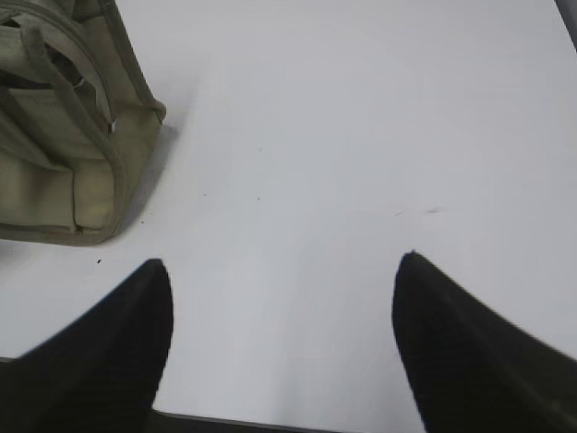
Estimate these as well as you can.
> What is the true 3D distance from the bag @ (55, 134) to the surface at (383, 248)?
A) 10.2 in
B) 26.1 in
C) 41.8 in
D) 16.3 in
A
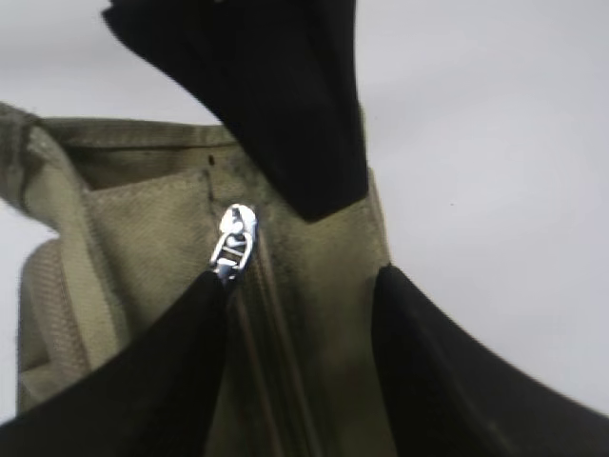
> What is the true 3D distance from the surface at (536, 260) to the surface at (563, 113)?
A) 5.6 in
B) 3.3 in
A
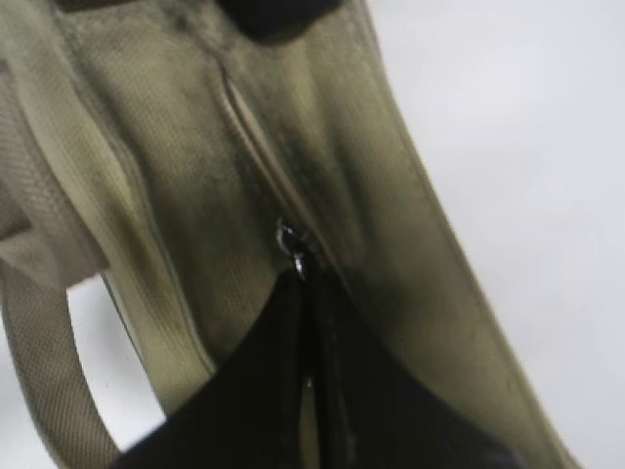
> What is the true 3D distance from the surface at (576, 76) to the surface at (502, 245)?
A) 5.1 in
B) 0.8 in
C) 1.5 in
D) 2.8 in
A
